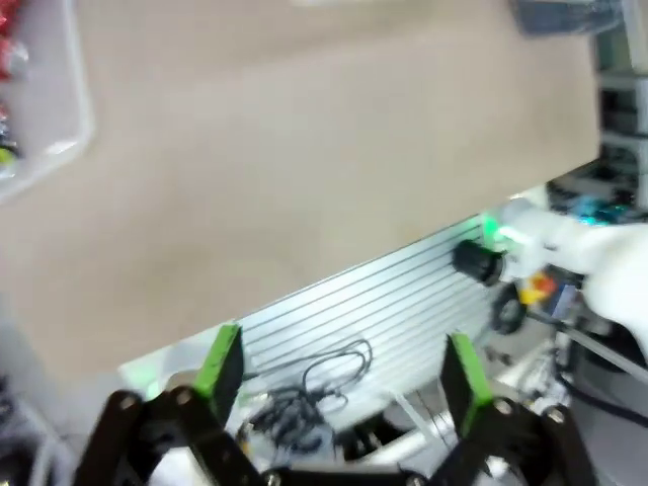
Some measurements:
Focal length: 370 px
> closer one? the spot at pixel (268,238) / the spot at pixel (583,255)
spot at pixel (268,238)
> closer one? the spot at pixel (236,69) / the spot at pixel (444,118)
spot at pixel (236,69)
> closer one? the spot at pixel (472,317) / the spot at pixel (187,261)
spot at pixel (187,261)
